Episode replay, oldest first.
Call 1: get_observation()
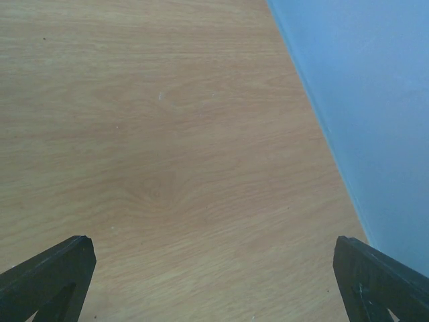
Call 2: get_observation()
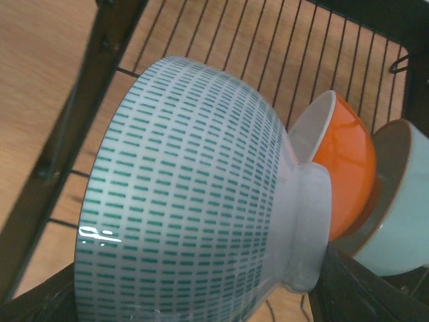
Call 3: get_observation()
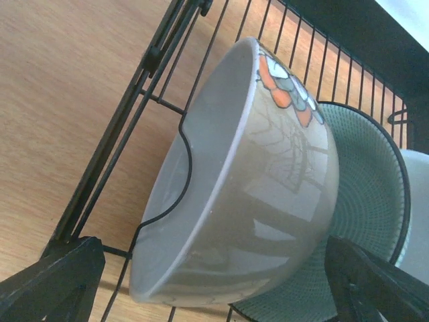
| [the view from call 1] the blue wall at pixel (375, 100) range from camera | 0.348 m |
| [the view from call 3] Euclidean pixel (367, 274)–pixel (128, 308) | 0.135 m |
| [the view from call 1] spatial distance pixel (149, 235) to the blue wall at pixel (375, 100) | 0.330 m |
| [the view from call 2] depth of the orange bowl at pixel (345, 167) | 0.137 m |
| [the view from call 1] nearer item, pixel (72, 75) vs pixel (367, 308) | Pixel (367, 308) |
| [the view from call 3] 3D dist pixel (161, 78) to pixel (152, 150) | 0.053 m |
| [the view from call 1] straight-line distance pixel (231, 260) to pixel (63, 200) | 0.171 m |
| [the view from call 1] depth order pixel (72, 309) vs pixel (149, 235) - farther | Pixel (149, 235) |
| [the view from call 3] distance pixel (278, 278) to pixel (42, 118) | 0.152 m |
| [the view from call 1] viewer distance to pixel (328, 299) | 0.296 m |
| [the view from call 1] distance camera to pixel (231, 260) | 0.271 m |
